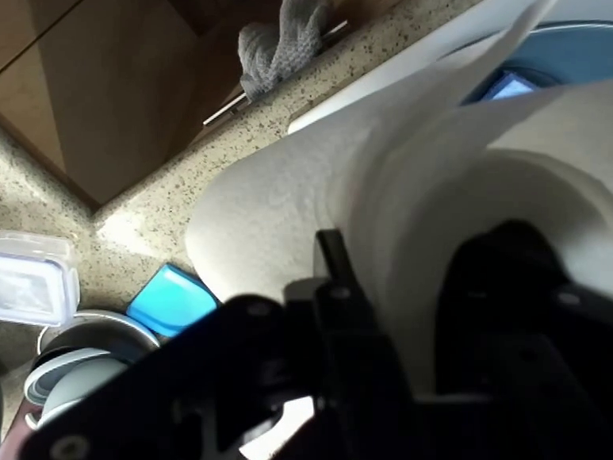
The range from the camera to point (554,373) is 9.7cm.
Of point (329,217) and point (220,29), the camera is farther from point (220,29).
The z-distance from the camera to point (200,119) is 77.3cm.
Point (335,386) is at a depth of 9.3cm.
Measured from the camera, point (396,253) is 15.6cm away.
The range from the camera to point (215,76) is 92.6cm.
